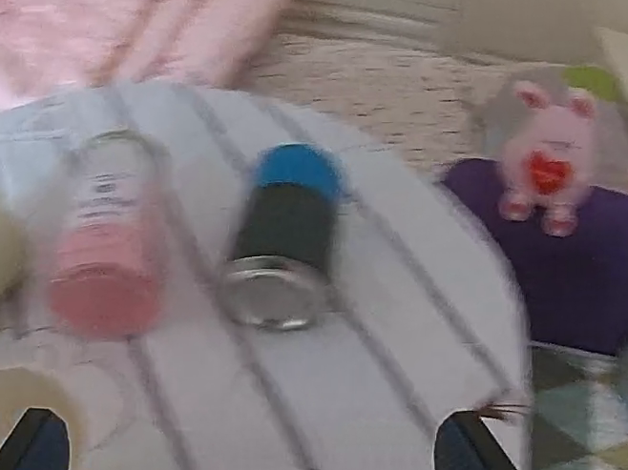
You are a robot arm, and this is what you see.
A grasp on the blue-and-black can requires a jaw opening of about six centimetres.
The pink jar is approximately six centimetres in width.
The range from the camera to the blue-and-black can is thirty-two centimetres.
